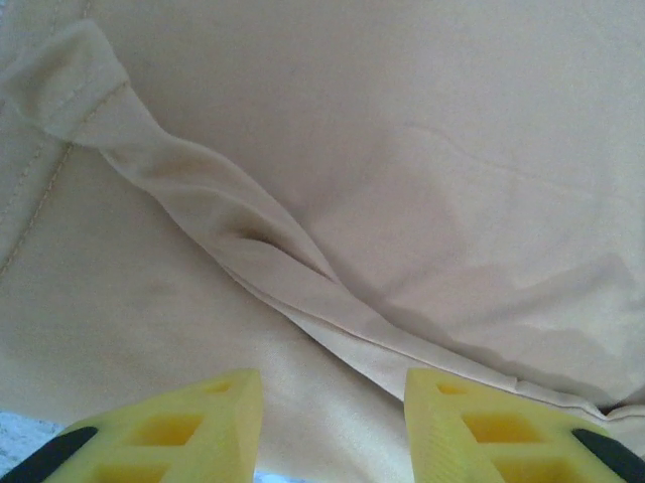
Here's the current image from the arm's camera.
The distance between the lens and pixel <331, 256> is 14 cm.
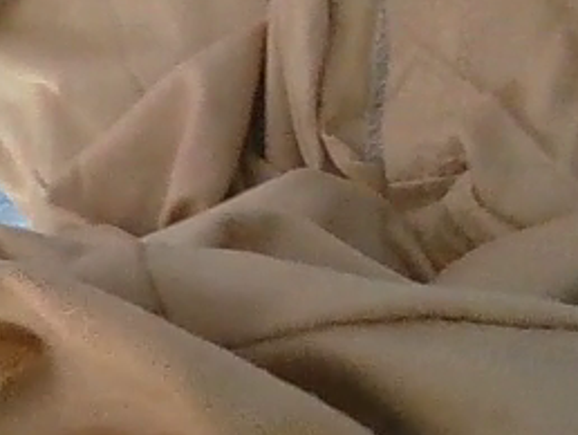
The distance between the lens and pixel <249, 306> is 11 cm.
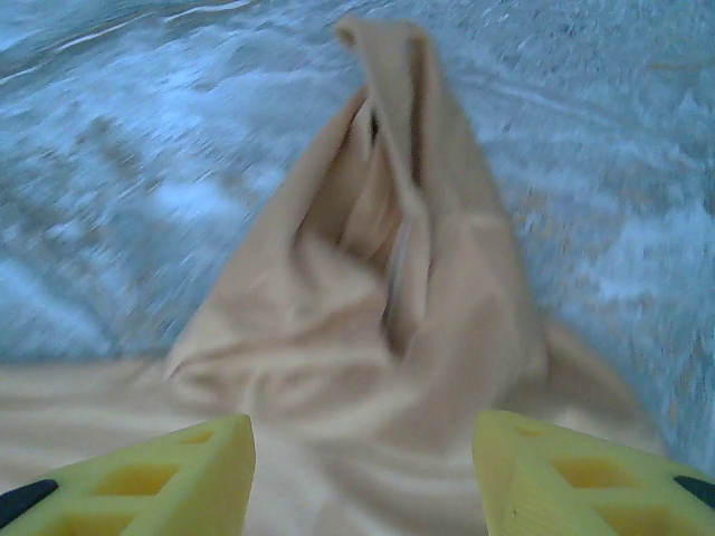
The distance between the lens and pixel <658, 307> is 15 cm.
